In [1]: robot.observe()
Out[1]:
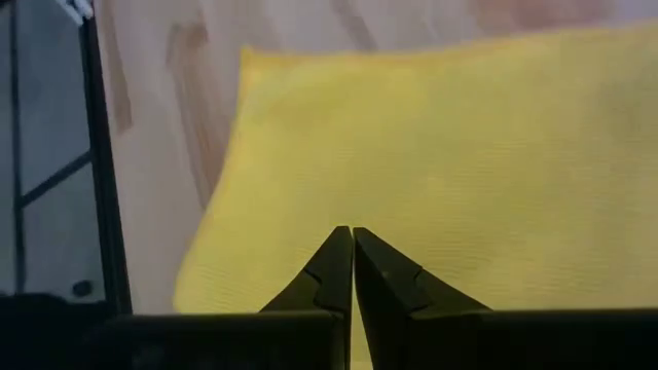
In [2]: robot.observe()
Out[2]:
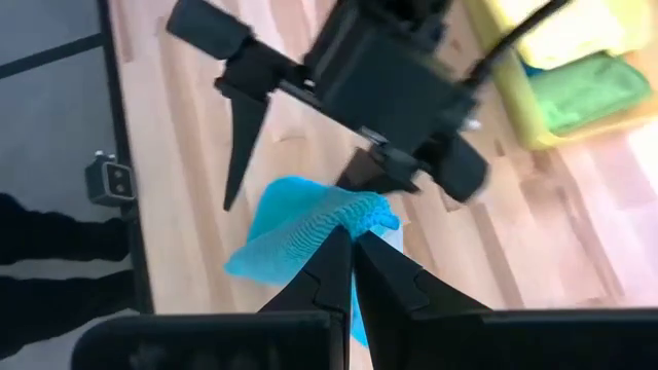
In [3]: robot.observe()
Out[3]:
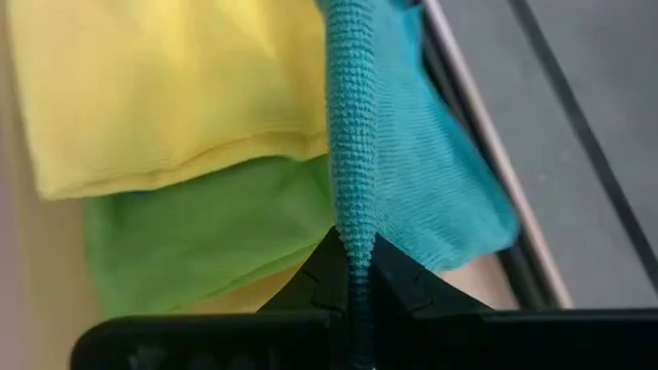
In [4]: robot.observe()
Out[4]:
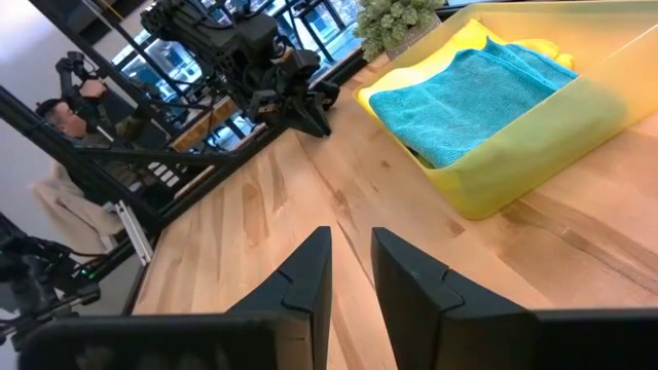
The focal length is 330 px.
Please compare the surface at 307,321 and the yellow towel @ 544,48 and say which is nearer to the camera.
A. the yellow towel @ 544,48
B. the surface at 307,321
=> B
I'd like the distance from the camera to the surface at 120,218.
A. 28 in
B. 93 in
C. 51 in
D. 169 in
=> A
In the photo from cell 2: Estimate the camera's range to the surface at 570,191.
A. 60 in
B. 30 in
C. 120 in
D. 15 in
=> D
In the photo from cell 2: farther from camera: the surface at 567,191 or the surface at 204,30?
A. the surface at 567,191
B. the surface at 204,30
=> A
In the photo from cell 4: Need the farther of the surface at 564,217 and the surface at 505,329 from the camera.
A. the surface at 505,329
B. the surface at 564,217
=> B
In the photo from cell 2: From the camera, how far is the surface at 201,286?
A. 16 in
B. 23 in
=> A
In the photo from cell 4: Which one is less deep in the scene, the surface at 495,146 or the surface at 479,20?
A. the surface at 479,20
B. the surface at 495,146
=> B
